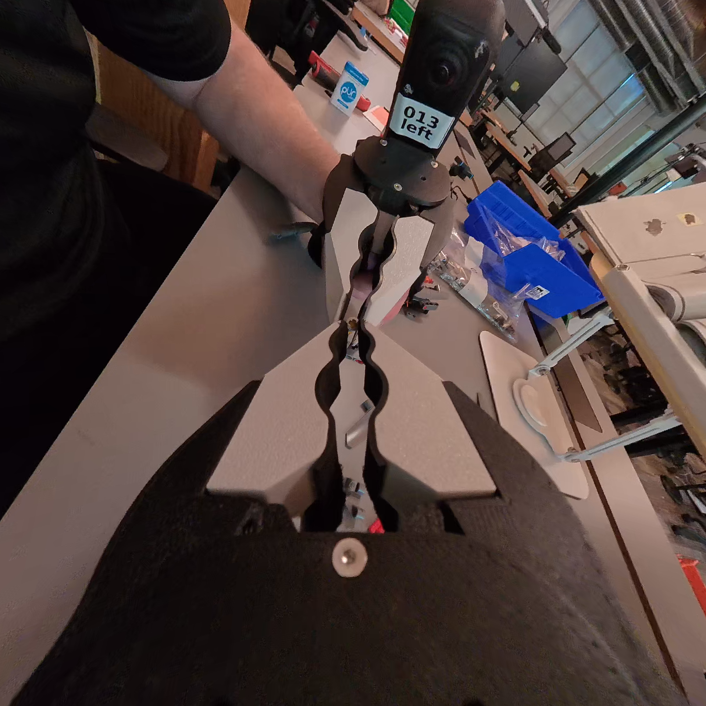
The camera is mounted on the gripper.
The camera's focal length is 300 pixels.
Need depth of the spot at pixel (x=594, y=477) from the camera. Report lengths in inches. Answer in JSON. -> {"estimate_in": 17.1}
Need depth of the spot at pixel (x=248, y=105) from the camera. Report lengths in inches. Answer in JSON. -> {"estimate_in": 12.1}
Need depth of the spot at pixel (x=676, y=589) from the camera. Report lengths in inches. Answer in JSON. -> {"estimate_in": 15.8}
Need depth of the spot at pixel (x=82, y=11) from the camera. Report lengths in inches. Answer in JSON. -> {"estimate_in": 8.8}
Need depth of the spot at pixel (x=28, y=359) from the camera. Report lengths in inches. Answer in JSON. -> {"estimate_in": 7.7}
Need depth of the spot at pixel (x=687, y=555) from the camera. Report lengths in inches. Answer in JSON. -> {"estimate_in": 85.7}
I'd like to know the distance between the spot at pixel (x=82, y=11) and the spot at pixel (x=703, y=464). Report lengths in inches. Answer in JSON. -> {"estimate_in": 206.1}
